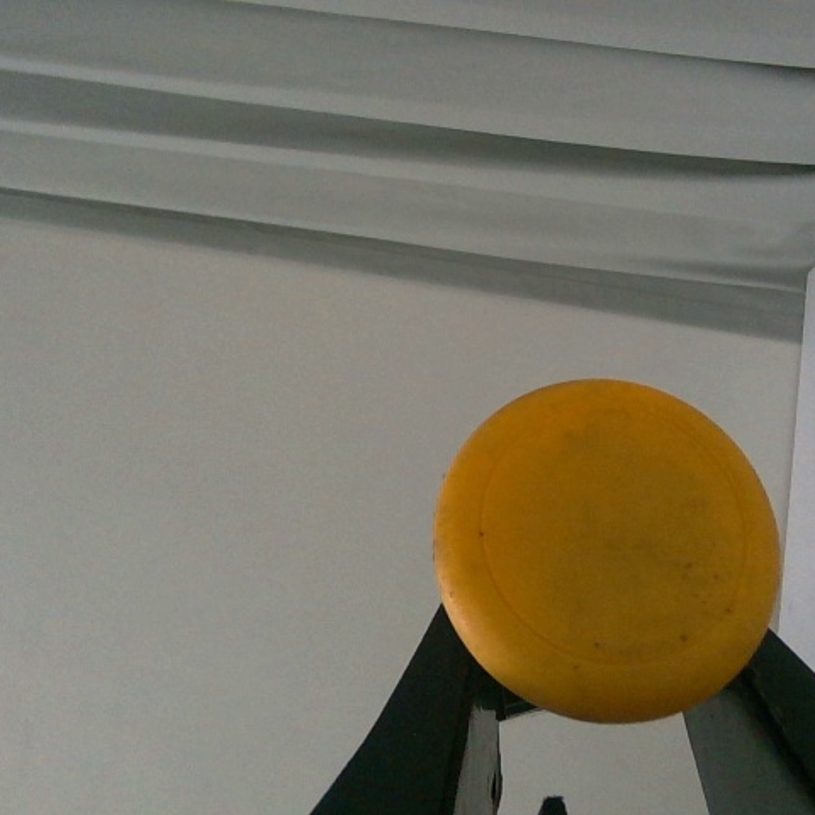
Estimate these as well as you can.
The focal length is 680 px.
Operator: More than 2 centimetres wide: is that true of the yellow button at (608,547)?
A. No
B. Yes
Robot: B
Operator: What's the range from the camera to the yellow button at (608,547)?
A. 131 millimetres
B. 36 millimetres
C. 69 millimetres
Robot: C
